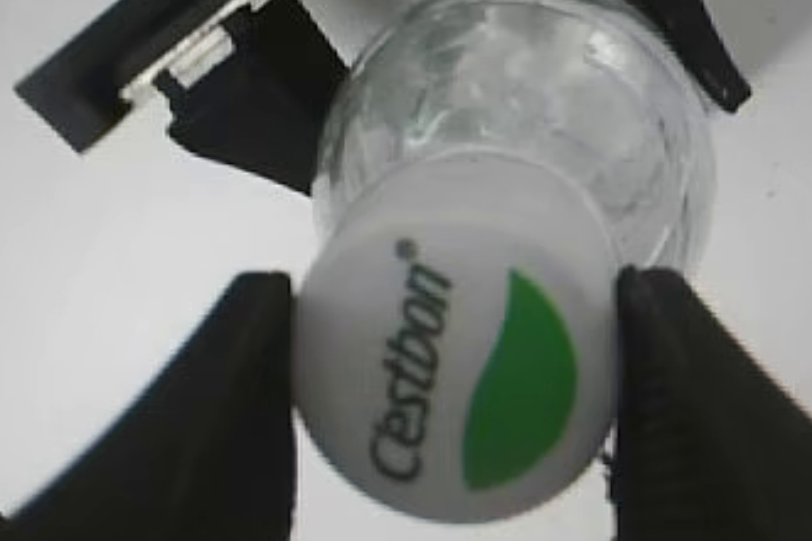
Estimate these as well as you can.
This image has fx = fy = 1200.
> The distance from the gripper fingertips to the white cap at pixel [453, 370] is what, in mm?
21
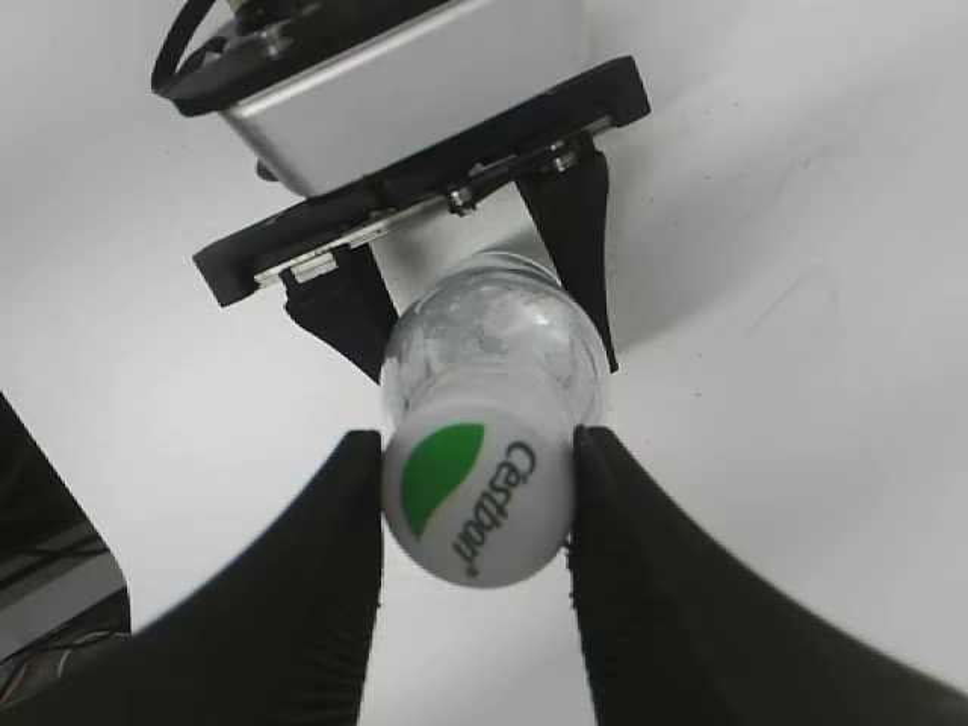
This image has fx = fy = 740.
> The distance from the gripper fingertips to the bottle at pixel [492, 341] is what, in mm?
39
